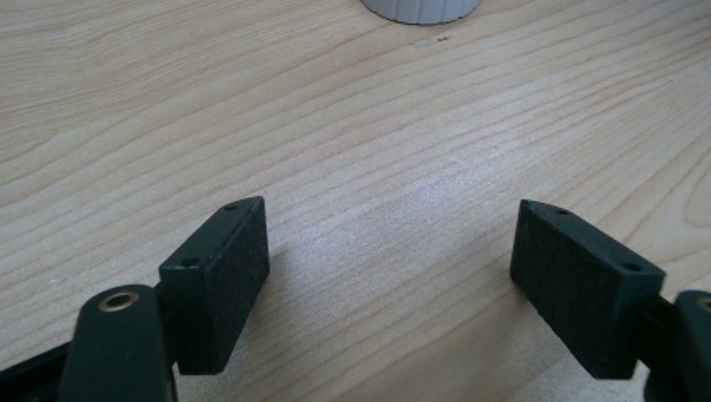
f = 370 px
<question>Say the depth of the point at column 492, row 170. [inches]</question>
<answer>Roughly 4.9 inches.</answer>
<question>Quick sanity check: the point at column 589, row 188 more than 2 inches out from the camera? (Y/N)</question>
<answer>Y.</answer>
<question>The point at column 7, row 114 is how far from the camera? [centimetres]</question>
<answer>Roughly 14.0 centimetres.</answer>
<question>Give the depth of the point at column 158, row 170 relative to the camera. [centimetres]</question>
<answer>Roughly 12.4 centimetres.</answer>
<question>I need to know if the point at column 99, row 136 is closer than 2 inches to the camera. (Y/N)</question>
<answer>N.</answer>
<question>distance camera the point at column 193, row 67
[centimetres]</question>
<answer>Roughly 14.9 centimetres.</answer>
